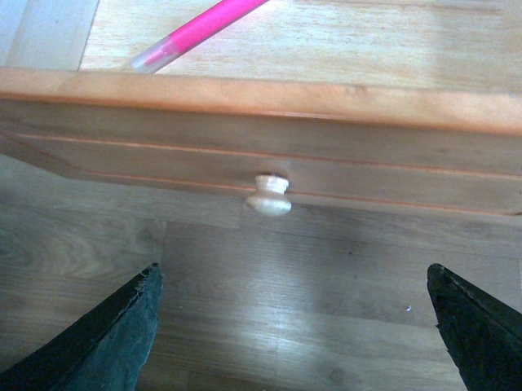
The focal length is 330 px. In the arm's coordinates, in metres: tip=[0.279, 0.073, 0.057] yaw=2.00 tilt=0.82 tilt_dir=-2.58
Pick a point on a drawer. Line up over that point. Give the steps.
Drawer: pixel (367, 155)
Going straight down, the gripper lands at: (302, 291)
Error right in the picture ≈ 0.032 m
Error up in the picture ≈ 0.048 m
Picture right, in the arm's axes = (cos(yaw), sin(yaw)) = (cos(2.00), sin(2.00)) = (-0.416, 0.909)
Picture up, in the arm's axes = (-sin(yaw), cos(yaw)) = (-0.909, -0.416)
Move = error right · picture right + error up · picture up = 0.032 · (-0.416, 0.909) + 0.048 · (-0.909, -0.416) = (-0.057, 0.009) m
Target = tip + move = (0.279, 0.073) + (-0.057, 0.009) = (0.222, 0.082) m
Length of the move = √((-0.057)² + 0.009²) = 0.058 m
Lined up already (within 0.02 m)? 0.058 ≥ 0.02, so no
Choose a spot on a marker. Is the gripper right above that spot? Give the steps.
Marker: pixel (204, 28)
Going straight down, the gripper lands at: (302, 291)
Error right in the picture ≈ -0.065 m
Error up in the picture ≈ 0.183 m
Picture right, in the arm's axes = (cos(yaw), sin(yaw)) = (cos(2.00), sin(2.00)) = (-0.416, 0.909)
Picture up, in the arm's axes = (-sin(yaw), cos(yaw)) = (-0.909, -0.416)
Move = error right · picture right + error up · picture up = -0.065 · (-0.416, 0.909) + 0.183 · (-0.909, -0.416) = (-0.139, -0.135) m
Target = tip + move = (0.279, 0.073) + (-0.139, -0.135) = (0.140, -0.062) m
Length of the move = √((-0.139)² + (-0.135)²) = 0.194 m
Lined up (within 0.02 m)? 0.194 ≥ 0.02, so no
